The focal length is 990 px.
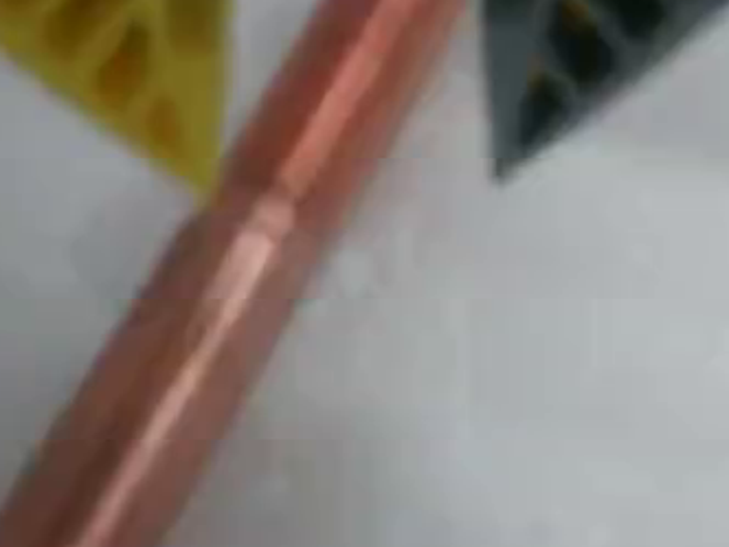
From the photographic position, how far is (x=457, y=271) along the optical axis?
17.3 centimetres

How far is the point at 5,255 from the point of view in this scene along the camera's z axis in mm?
190

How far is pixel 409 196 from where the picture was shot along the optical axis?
0.570ft

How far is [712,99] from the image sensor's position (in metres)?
0.17

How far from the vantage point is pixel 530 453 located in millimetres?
174

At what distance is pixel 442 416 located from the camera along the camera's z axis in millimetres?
175

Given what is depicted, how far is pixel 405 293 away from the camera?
0.573 feet

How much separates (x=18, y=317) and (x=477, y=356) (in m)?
0.09

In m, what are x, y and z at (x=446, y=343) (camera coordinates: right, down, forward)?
(0.014, 0.012, 0.174)

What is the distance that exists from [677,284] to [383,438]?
0.194 ft

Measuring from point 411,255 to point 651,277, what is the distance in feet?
0.14

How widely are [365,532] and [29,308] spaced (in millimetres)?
75

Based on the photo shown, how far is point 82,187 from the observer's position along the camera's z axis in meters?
0.19

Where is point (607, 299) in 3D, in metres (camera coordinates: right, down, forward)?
(0.043, 0.004, 0.172)
